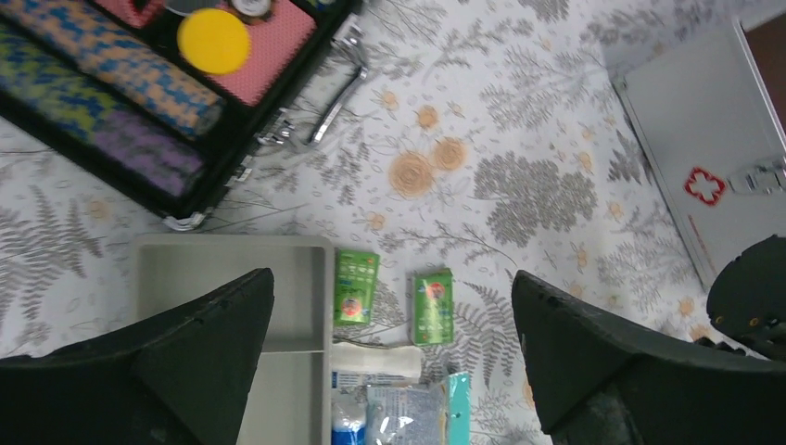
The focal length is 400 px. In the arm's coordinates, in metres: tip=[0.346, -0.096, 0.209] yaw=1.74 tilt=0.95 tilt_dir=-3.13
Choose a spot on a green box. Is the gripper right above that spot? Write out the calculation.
Green box: at (356, 263)
Where the gripper would land: (344, 262)
Offset right in the image: about 0.009 m
Offset up in the image: about -0.002 m
Image right, in the arm's axes = (cos(yaw), sin(yaw)) = (cos(1.74), sin(1.74)) = (-0.168, 0.986)
Image up, in the arm's axes = (-sin(yaw), cos(yaw)) = (-0.986, -0.168)
Move = offset right * image right + offset up * image up = 0.009 * (-0.168, 0.986) + (-0.002) * (-0.986, -0.168) = (0.000, 0.009) m
Target = tip + move = (0.346, -0.096) + (0.000, 0.009) = (0.346, -0.087) m
Length of the move = sqrt(0.000^2 + 0.009^2) = 0.009 m
Lined up (within 0.02 m)? 0.009 < 0.02, so yes
